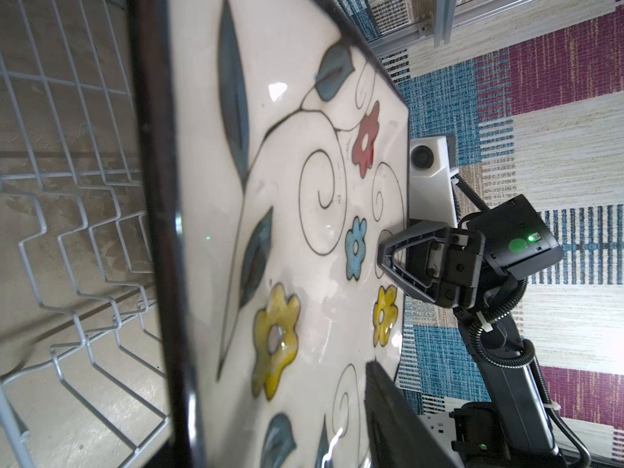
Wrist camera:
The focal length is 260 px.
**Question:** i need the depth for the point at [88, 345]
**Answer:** ~25.8 cm.

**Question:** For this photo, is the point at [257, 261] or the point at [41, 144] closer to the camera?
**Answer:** The point at [257, 261].

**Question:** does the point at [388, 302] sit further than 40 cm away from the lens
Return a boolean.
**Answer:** False

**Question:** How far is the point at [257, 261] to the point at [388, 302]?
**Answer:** ~16.1 cm.

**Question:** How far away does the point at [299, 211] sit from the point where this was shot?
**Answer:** ~9.6 cm.

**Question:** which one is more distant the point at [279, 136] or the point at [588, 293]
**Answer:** The point at [588, 293].

